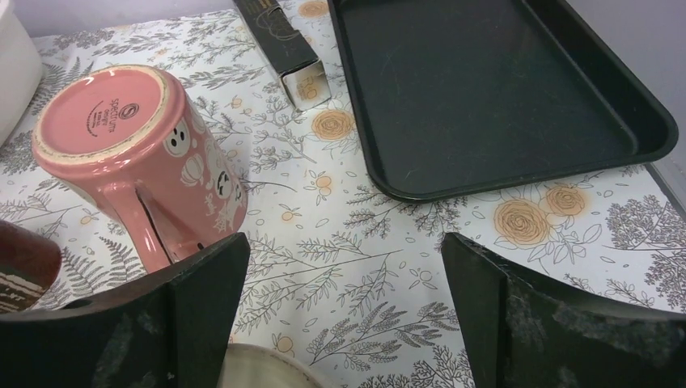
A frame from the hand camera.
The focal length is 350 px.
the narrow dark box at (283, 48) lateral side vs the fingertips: Left
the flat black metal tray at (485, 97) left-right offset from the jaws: 133 mm to the right
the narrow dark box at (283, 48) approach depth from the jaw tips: 230 mm
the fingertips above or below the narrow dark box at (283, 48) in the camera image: Below
